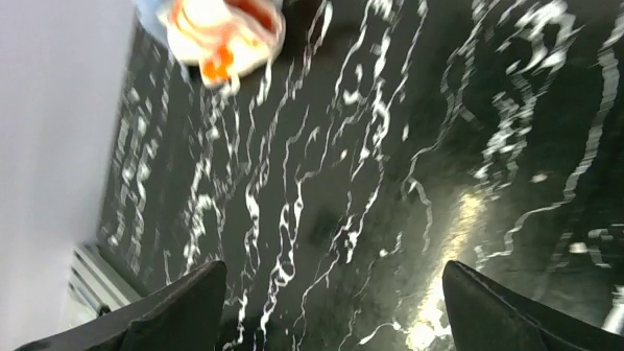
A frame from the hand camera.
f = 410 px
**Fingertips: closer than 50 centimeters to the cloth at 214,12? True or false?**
true

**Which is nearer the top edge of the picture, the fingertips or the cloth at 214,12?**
the cloth at 214,12

